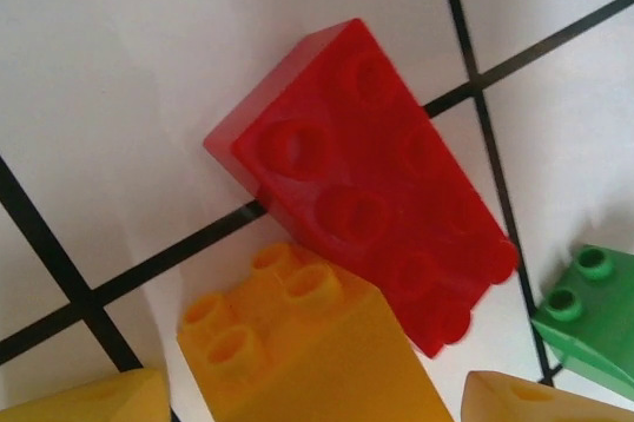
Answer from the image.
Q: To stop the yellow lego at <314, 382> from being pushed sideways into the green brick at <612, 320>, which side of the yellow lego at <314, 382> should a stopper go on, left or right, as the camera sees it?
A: right
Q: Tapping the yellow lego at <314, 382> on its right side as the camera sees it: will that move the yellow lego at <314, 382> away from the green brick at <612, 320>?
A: yes
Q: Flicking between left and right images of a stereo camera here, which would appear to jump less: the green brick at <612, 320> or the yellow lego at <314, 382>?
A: the green brick
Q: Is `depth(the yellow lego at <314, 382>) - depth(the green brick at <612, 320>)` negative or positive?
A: negative
